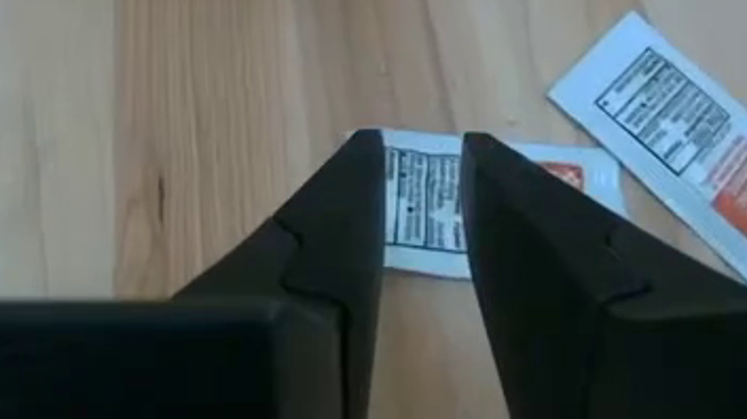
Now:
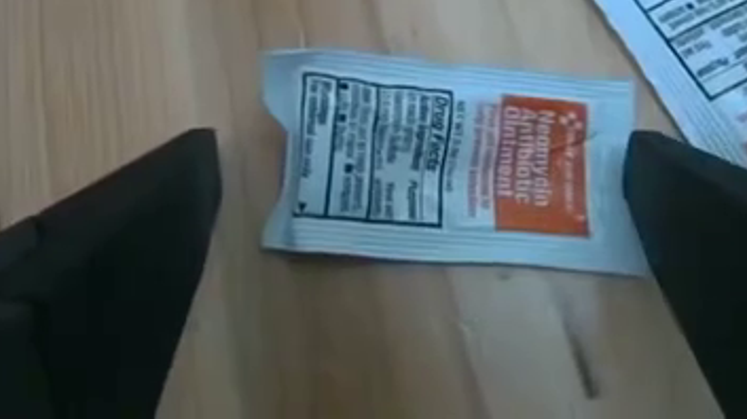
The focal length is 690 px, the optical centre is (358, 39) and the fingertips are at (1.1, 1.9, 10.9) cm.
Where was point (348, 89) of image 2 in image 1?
[406, 157]
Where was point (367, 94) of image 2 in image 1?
[420, 159]
